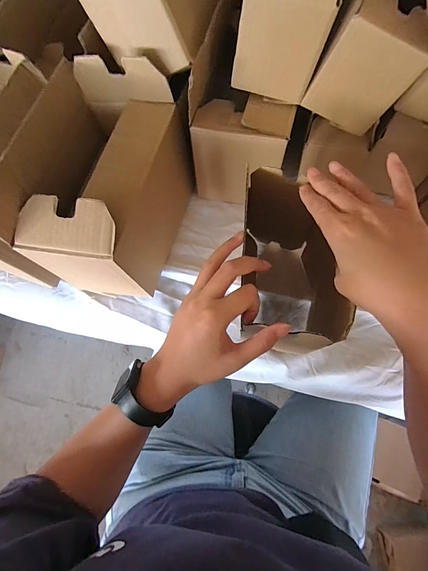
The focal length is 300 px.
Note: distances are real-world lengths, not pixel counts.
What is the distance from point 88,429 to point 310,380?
1.061 feet

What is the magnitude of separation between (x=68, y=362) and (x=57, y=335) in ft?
0.352

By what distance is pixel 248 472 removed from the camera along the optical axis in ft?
1.567

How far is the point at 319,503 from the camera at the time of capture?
47.0 centimetres

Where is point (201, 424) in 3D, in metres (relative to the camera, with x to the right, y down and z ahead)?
(-0.022, 0.240, 0.521)

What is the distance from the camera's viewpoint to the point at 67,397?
3.502 ft

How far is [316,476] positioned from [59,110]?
643 millimetres

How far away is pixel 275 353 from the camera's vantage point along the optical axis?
0.461 metres

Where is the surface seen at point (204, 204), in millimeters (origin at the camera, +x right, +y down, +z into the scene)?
(-17, -146, 543)

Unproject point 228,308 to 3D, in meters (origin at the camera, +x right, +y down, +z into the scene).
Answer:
(0.012, 0.020, 0.261)

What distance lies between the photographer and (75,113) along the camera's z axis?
39.5cm

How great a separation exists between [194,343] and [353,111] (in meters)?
0.351

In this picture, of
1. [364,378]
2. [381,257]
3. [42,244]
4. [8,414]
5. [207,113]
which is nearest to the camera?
[381,257]

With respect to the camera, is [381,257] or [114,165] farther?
[114,165]

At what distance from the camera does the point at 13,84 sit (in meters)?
0.361

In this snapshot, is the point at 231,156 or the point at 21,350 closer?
the point at 231,156

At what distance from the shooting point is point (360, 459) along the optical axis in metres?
0.503

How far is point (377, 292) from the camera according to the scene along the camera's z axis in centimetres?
21.7

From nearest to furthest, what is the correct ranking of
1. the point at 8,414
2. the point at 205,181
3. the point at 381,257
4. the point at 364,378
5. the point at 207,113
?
1. the point at 381,257
2. the point at 207,113
3. the point at 364,378
4. the point at 205,181
5. the point at 8,414

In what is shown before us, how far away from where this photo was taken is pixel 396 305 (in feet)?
0.687

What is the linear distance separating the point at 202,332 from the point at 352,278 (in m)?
0.130

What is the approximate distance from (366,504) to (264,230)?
0.478 m
